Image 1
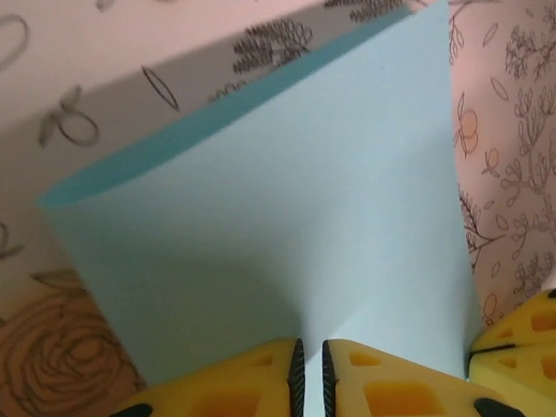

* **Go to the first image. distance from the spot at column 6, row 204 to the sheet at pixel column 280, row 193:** 1.8 in
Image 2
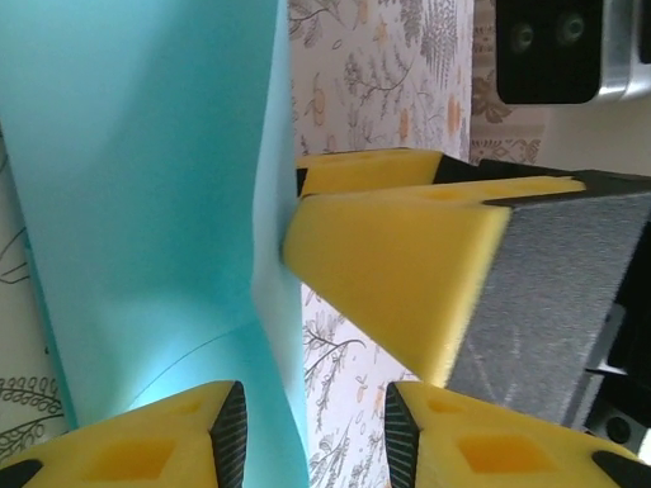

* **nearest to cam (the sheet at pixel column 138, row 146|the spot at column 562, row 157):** the sheet at pixel column 138, row 146
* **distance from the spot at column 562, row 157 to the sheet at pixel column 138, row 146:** 4.9 in
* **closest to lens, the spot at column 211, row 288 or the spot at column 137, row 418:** the spot at column 137, row 418
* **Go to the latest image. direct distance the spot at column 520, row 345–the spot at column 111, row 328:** 3.1 in
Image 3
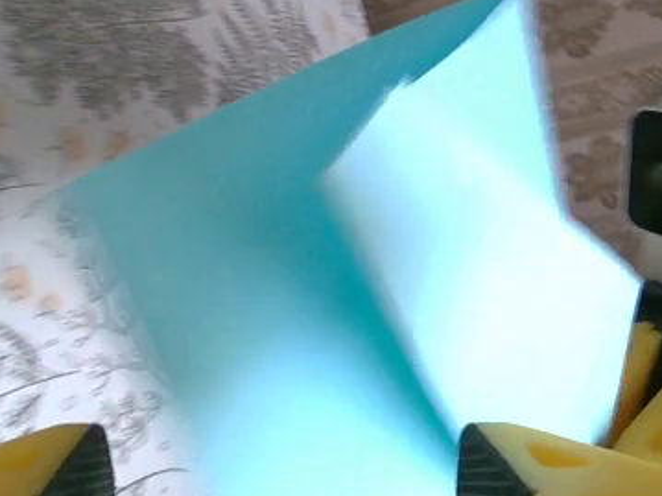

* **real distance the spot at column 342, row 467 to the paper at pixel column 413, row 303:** 1.1 in
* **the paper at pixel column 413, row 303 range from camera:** 4.6 in
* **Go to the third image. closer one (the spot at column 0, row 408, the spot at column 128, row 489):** the spot at column 0, row 408
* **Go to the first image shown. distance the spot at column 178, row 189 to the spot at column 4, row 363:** 1.4 in
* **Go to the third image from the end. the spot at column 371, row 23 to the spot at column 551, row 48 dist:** 4.1 in
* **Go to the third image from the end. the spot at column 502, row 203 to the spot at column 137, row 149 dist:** 5.1 in
